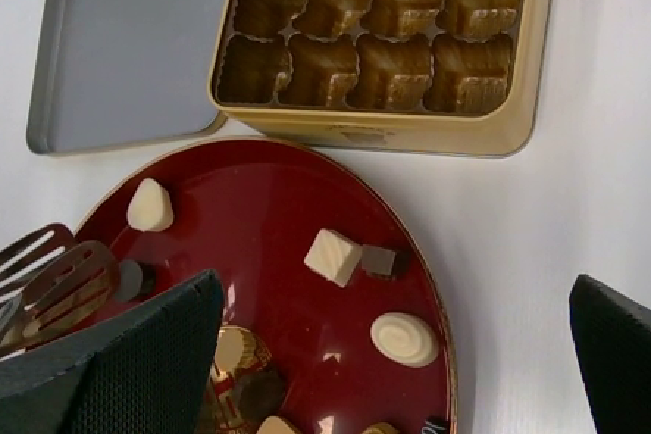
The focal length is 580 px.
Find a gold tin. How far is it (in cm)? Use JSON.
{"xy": [384, 27], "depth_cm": 34.0}
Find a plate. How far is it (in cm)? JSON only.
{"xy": [253, 200], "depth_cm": 37.1}
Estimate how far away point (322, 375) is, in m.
0.33
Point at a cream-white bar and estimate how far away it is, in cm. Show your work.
Pixel: (332, 258)
Edge pixels: (311, 245), (355, 269)
Span in the image = √((355 − 311)² + (269 − 245)²) = 50 px
Real span ≈ 2.9 cm
Depth = focal length × real span ÷ span in the image = 580 × 2.9 ÷ 50 = 33.6 cm
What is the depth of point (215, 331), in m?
0.14
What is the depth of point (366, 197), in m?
0.33
